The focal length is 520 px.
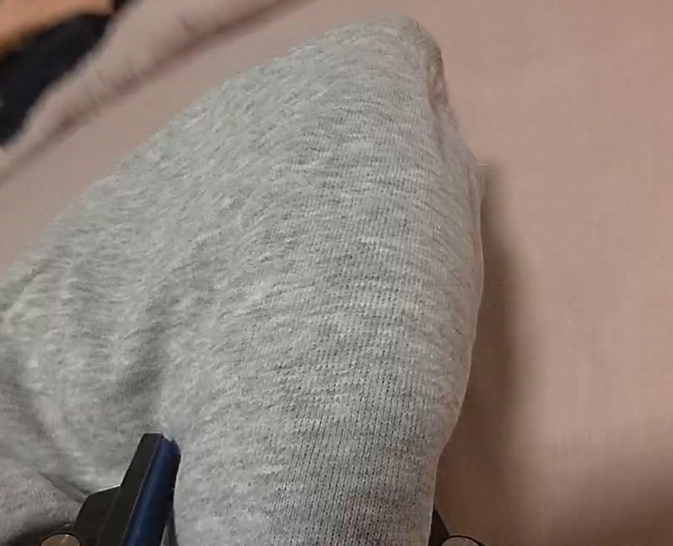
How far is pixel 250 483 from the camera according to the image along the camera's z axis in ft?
0.238

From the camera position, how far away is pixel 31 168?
0.650 m

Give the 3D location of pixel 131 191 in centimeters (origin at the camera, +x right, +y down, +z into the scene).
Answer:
(-6.9, -2.9, 16.6)

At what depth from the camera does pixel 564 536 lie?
11.8 centimetres

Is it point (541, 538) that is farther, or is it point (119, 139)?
point (119, 139)

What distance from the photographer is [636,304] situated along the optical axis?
150 millimetres

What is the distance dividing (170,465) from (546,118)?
0.705 feet

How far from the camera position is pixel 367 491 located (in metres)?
0.069

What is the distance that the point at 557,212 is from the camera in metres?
0.187

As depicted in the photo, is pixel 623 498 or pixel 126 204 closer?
pixel 623 498

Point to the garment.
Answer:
(262, 281)

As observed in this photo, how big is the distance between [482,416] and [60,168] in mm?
588

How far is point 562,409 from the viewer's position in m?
0.142

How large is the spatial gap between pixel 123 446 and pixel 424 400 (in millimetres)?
84

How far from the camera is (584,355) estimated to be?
14.9 centimetres

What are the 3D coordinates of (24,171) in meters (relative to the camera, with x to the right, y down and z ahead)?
(-0.452, -0.161, 0.661)

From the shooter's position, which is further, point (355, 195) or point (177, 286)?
point (177, 286)
